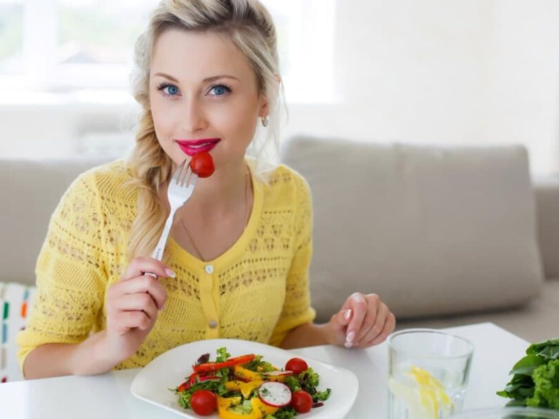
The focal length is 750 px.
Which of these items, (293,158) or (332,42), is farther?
(332,42)

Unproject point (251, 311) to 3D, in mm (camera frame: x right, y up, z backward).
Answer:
(-53, -198, -1448)

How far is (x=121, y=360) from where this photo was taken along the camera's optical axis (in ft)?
3.78

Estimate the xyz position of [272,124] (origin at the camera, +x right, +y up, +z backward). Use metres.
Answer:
(-0.01, 0.17, -1.50)

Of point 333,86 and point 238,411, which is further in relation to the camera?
point 333,86

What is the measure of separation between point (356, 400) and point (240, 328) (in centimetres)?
41

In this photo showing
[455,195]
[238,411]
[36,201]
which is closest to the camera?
[238,411]

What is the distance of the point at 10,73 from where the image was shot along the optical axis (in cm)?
364

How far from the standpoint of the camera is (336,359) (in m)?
1.25

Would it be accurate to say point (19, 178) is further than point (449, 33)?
No

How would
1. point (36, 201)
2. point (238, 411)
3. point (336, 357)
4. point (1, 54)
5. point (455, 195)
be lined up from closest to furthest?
point (238, 411) → point (336, 357) → point (36, 201) → point (455, 195) → point (1, 54)

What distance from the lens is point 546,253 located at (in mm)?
2704

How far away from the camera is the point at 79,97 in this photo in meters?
3.65

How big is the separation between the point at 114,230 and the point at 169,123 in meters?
0.22

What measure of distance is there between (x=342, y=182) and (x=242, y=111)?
1.01m

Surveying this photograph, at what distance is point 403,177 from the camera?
2.36 m

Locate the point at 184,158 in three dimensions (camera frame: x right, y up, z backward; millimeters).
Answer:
(-160, 86, -1255)

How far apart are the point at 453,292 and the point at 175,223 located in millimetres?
1238

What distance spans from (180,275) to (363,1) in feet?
9.47

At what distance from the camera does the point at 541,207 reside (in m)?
2.66

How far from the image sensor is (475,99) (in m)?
4.25

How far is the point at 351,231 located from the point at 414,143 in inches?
17.0

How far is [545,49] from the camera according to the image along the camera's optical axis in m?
3.71
